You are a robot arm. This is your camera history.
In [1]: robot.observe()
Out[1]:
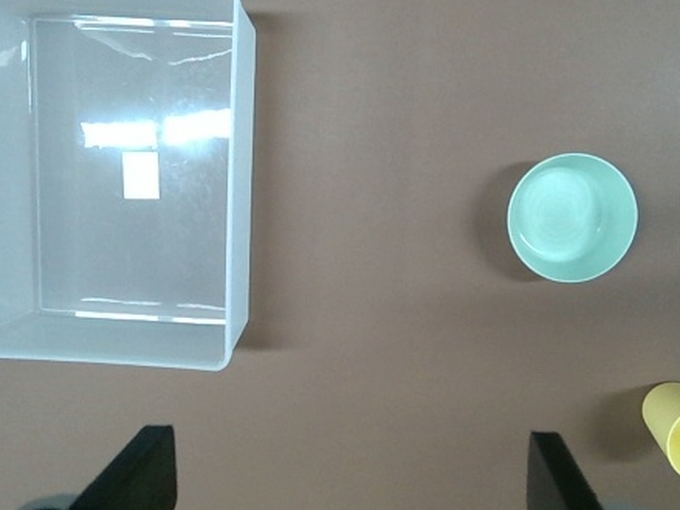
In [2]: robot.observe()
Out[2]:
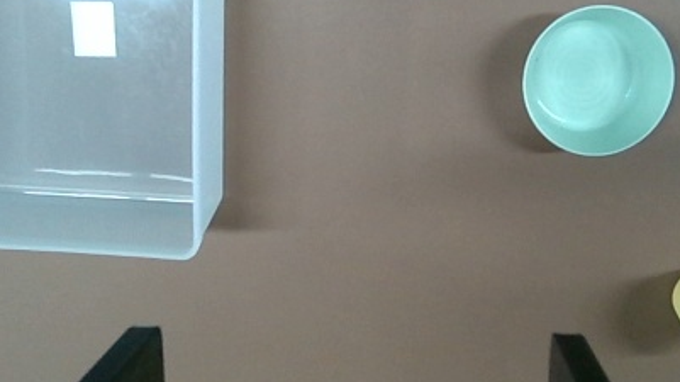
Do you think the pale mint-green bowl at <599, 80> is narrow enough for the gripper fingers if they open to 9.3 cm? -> No.
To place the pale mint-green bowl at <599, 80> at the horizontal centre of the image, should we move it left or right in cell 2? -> Left.
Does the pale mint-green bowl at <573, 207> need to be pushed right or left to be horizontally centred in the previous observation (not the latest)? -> Left.
